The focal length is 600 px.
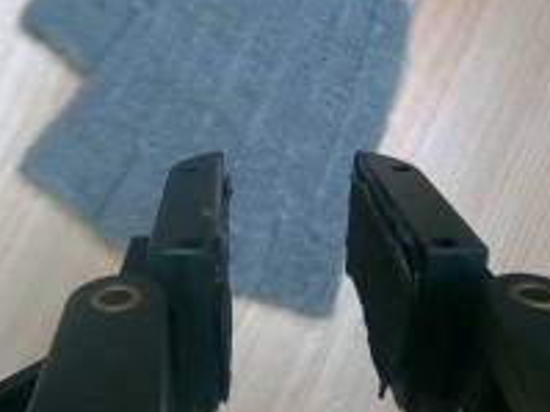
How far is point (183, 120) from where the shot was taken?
17.3cm

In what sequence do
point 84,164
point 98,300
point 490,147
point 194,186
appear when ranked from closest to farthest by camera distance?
point 98,300 < point 194,186 < point 84,164 < point 490,147

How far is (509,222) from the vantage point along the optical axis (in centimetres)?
19.5

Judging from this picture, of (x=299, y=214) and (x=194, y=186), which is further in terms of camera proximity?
(x=299, y=214)

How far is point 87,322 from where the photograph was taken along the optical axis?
0.070 m

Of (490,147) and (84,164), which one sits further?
(490,147)

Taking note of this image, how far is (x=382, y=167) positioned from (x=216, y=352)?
0.145 feet

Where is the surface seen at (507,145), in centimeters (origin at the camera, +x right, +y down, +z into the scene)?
(7.5, -2.0, 19.8)

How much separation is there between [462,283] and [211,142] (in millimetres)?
107

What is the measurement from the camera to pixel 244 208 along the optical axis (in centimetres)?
17.3

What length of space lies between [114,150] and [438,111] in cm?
10.2

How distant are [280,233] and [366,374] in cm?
4.9

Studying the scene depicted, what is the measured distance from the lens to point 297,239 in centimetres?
17.7

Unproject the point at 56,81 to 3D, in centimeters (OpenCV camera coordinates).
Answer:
(-6.1, -3.5, 16.6)

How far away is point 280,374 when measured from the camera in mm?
172

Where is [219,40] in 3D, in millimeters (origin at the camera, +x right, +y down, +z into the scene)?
(-17, -49, 179)

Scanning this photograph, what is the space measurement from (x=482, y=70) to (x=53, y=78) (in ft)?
0.441

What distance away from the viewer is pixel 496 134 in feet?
0.650

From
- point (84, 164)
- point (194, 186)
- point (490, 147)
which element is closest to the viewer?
point (194, 186)

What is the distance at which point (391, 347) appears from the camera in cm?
8.9

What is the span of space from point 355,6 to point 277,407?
124 millimetres

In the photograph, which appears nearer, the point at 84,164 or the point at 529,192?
the point at 84,164

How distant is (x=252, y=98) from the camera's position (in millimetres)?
179
